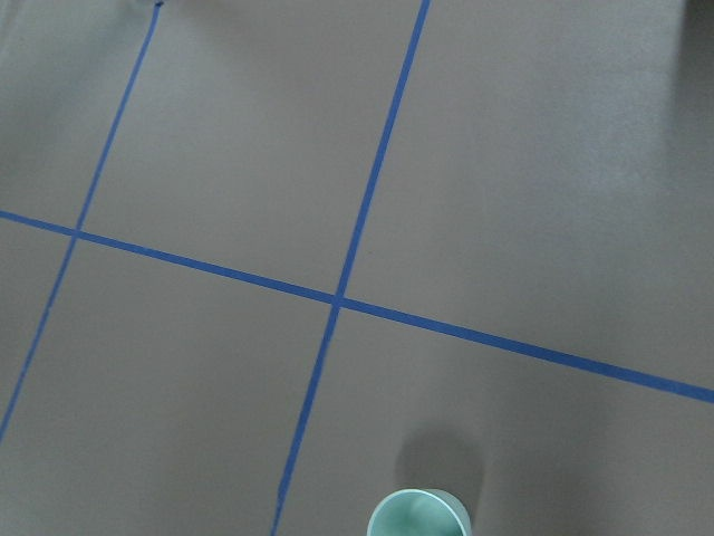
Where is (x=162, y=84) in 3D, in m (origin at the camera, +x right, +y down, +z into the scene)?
(-0.267, -0.249, 0.704)

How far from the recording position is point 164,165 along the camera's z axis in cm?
66.5

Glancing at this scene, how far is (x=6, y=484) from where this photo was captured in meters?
0.621

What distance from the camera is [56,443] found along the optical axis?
611mm

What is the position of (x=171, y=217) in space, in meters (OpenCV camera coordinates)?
(-0.231, -0.061, 0.640)

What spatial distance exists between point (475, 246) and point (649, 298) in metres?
0.157

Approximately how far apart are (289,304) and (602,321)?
1.007ft

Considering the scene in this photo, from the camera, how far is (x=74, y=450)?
1.969 ft

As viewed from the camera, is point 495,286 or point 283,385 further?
point 283,385

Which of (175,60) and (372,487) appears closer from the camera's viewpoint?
(372,487)

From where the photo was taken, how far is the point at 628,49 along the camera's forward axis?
50.2 cm

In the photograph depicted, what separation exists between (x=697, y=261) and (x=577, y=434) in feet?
0.589

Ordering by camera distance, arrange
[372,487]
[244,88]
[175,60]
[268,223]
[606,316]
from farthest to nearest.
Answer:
[175,60] > [244,88] > [268,223] > [372,487] > [606,316]

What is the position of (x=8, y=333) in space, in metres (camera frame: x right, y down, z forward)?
(-0.463, 0.089, 0.681)

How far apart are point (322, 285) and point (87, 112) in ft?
1.532

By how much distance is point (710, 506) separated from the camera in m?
0.392

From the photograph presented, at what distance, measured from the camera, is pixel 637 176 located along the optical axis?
1.541 feet

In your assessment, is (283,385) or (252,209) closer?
(283,385)

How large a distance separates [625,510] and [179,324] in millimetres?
477

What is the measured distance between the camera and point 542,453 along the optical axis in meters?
0.439

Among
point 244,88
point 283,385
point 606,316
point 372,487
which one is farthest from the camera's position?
point 244,88

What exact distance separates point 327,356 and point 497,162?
261mm

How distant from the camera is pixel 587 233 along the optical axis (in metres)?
0.472
